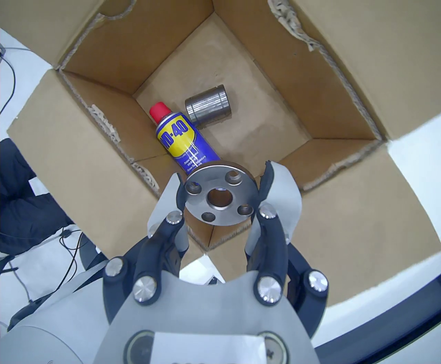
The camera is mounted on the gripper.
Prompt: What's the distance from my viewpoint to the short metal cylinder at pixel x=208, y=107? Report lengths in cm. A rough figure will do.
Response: 27

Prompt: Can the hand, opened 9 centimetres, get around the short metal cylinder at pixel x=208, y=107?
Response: yes

